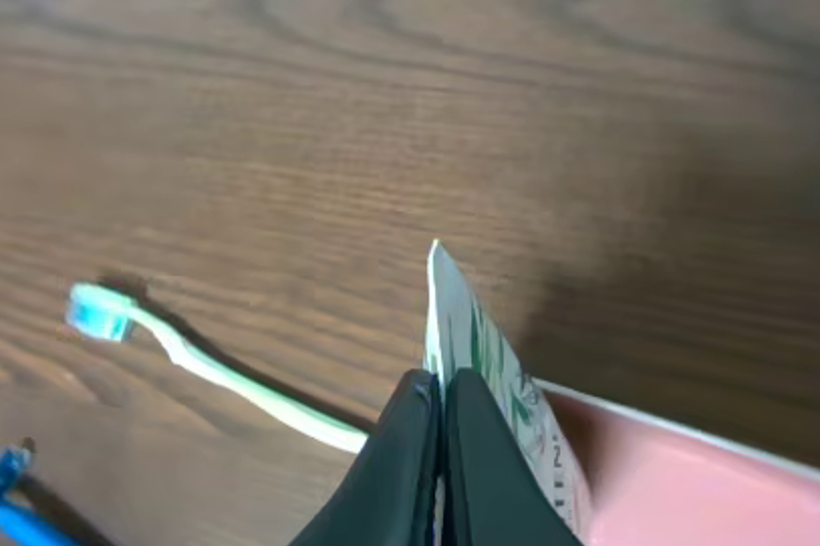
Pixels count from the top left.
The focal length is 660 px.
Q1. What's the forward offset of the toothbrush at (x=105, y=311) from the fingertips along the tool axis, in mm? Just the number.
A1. 207

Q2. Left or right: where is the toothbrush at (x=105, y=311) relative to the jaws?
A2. left

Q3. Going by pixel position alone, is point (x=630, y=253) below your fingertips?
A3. no

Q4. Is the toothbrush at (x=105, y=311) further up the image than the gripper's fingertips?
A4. yes

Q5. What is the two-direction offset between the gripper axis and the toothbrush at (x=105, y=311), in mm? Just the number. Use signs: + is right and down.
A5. (-174, 129)

